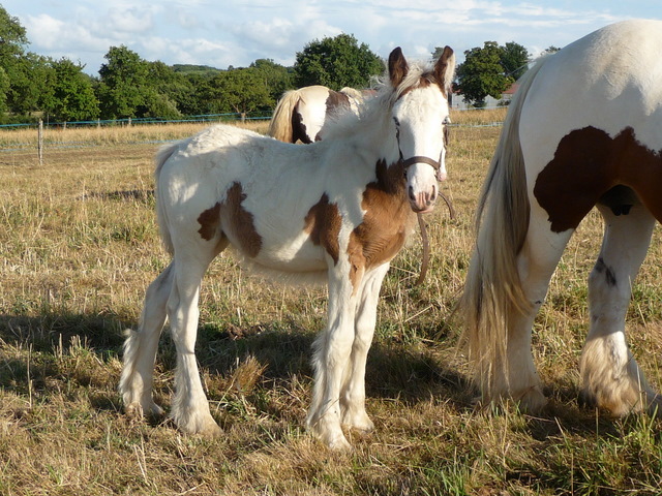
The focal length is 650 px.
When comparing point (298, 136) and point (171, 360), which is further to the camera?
point (298, 136)

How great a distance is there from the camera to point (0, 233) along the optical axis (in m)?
7.71

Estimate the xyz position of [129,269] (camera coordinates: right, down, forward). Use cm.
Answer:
(-194, 20, 628)

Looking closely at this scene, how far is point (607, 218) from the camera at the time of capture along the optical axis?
12.2 feet

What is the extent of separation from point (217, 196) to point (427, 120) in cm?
127

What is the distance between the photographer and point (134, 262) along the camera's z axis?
252 inches

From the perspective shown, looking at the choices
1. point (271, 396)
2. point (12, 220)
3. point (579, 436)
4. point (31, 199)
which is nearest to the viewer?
point (579, 436)

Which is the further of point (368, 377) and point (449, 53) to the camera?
point (368, 377)

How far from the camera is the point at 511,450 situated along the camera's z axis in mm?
3006

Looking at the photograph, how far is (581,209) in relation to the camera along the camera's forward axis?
10.8 ft

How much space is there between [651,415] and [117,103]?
43.8 meters

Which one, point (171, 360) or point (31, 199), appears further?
point (31, 199)

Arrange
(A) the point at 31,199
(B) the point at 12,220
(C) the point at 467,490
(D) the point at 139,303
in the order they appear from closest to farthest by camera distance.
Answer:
(C) the point at 467,490
(D) the point at 139,303
(B) the point at 12,220
(A) the point at 31,199

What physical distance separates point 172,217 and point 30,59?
5582 cm

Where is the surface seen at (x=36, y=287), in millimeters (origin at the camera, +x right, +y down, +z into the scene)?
(-2597, 351, 5734)

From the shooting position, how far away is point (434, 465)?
9.59ft

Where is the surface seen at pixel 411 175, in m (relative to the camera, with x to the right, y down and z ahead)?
(0.37, -0.33, 2.97)

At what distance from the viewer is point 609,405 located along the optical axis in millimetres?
3504

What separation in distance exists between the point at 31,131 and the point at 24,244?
2482 centimetres

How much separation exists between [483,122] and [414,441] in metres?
24.0

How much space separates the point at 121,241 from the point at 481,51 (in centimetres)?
4262

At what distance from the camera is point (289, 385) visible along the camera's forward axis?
3.99m

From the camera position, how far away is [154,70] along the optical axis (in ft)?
177
